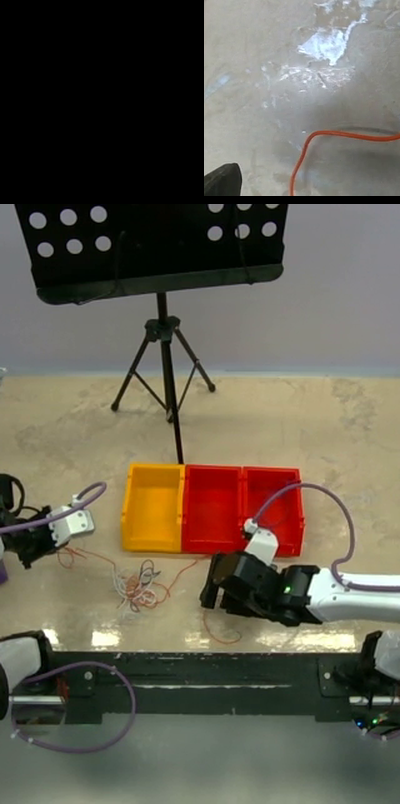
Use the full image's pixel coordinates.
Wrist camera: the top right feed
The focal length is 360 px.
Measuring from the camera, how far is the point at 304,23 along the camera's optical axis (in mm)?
163

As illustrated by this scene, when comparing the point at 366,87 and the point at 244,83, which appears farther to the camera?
the point at 244,83

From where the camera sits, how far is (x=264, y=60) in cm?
17.8

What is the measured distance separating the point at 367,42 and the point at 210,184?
0.278ft

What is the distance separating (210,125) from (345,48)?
0.313 feet

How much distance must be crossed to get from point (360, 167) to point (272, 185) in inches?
2.22

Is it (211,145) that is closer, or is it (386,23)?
(386,23)

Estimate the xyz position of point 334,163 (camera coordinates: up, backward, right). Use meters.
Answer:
(-0.033, -0.176, 0.016)

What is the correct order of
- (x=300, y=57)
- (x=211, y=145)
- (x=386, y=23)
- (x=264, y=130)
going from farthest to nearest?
(x=211, y=145)
(x=264, y=130)
(x=300, y=57)
(x=386, y=23)

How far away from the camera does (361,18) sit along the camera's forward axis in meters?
0.15

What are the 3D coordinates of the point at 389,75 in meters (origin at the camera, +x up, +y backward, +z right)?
(0.009, -0.150, 0.037)

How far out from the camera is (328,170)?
17.8 centimetres

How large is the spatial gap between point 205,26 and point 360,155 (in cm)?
10.2

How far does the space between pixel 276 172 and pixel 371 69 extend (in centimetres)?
8.1

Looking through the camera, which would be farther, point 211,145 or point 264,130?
point 211,145

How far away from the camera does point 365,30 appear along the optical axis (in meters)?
0.15

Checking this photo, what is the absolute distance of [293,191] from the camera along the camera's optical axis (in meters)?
0.19

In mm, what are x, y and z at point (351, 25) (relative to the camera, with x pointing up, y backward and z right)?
(30, -153, 21)

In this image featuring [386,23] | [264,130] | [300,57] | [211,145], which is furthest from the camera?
[211,145]

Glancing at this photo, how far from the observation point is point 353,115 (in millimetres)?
163

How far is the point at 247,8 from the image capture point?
174mm

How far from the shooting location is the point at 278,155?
19.1 centimetres

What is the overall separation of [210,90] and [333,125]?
0.07 meters
